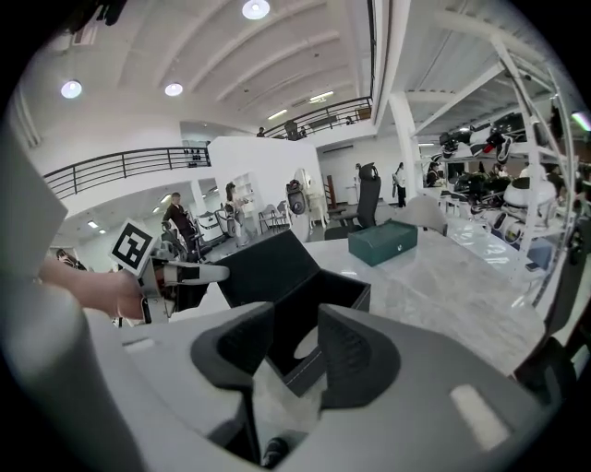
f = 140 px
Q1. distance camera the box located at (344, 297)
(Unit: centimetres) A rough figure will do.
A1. About 27 cm from the camera.

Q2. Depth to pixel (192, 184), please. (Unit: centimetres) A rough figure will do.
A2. Somewhere near 384 cm.

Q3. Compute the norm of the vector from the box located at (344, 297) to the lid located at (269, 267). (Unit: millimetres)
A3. Looks like 171 mm.

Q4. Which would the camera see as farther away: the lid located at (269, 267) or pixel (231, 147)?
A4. Pixel (231, 147) lies farther out.

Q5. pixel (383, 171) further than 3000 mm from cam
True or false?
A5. true

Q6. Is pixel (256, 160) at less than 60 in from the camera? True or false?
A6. false

